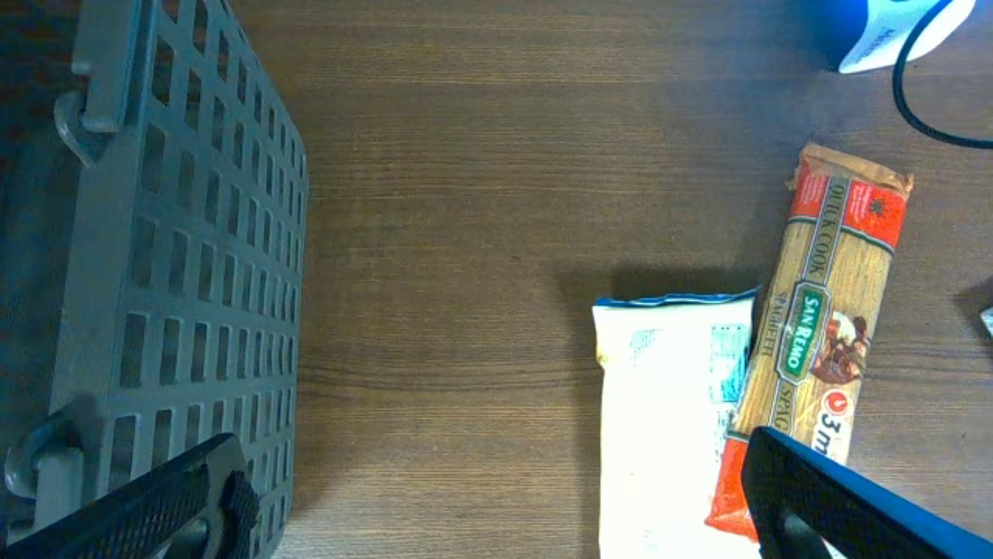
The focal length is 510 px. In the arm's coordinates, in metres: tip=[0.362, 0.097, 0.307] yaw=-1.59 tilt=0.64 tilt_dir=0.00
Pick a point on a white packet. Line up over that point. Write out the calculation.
White packet: at (674, 336)
Going straight down, the gripper lands at: (504, 396)
Offset right in the picture ≈ 0.129 m
Offset up in the picture ≈ 0.046 m
Picture right, in the arm's axes = (cos(yaw), sin(yaw)) = (cos(-1.59), sin(-1.59)) = (-0.019, -1.000)
Picture up, in the arm's axes = (-sin(yaw), cos(yaw)) = (1.000, -0.019)
Move = offset right * picture right + offset up * picture up = 0.129 * (-0.019, -1.000) + 0.046 * (1.000, -0.019) = (0.044, -0.130) m
Goal = tip + move = (0.362, 0.097) + (0.044, -0.130) = (0.406, -0.033) m
Length of the move = sqrt(0.044^2 + (-0.130)^2) = 0.137 m
Already lined up (within 0.02 m)? 0.137 >= 0.02, so no
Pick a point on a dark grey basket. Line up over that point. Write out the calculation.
Dark grey basket: at (166, 373)
Going straight down, the gripper lands at: (504, 396)
Offset right in the picture ≈ -0.140 m
Offset up in the picture ≈ 0.014 m
Picture right, in the arm's axes = (cos(yaw), sin(yaw)) = (cos(-1.59), sin(-1.59)) = (-0.019, -1.000)
Picture up, in the arm's axes = (-sin(yaw), cos(yaw)) = (1.000, -0.019)
Move = offset right * picture right + offset up * picture up = -0.140 * (-0.019, -1.000) + 0.014 * (1.000, -0.019) = (0.017, 0.140) m
Goal = tip + move = (0.362, 0.097) + (0.017, 0.140) = (0.379, 0.237) m
Length of the move = sqrt(0.017^2 + 0.140^2) = 0.141 m
Already lined up (within 0.02 m)? 0.141 >= 0.02, so no
